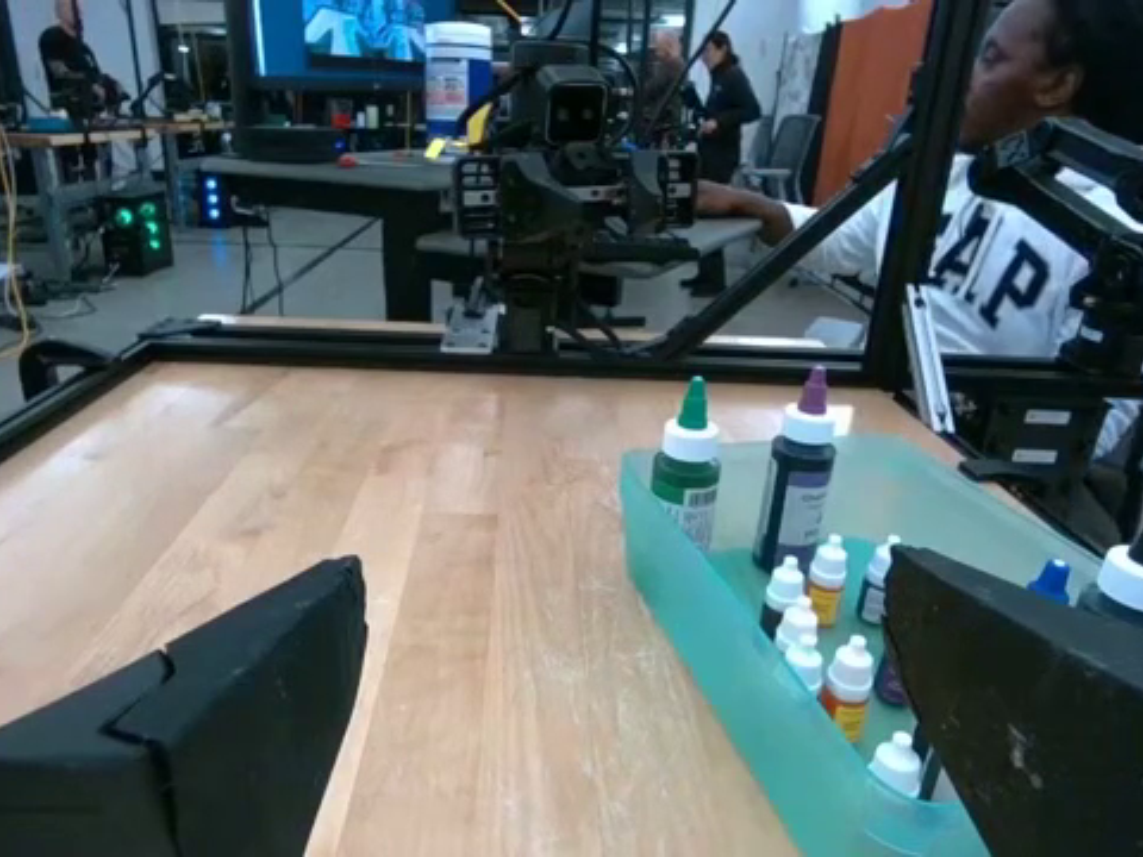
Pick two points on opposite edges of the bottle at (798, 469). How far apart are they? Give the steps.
True span ≈ 3.1 cm
Opposite edges: (771, 464), (829, 475)
Span in the image = √((829 − 771)² + (475 − 464)²) = 59 px
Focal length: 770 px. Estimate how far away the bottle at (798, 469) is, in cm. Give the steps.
Depth = focal length × true span ÷ span in the image = 770 × 3.1 ÷ 59 = 40.5 cm
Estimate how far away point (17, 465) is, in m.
0.54
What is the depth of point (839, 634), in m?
0.39
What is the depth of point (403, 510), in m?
0.49
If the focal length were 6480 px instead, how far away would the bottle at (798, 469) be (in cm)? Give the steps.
Depth = focal length × true span ÷ span in the image = 6480 × 3.1 ÷ 59 = 340.5 cm
